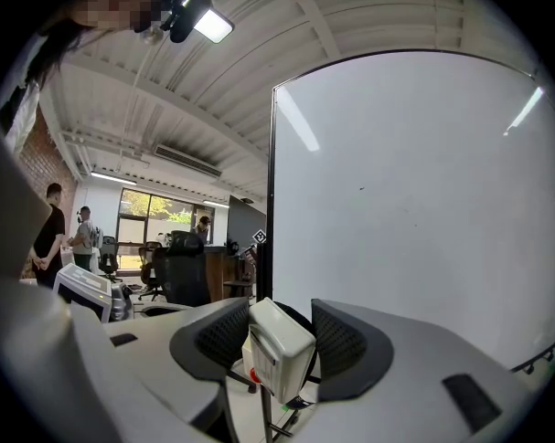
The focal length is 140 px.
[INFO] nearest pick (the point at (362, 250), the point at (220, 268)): point at (362, 250)
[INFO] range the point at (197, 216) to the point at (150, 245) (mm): 2043
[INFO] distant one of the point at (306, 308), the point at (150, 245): point at (150, 245)
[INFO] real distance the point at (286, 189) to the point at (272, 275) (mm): 204
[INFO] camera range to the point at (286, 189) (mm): 322
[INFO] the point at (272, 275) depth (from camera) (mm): 304
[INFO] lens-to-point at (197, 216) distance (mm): 3981
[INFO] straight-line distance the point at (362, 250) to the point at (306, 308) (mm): 157
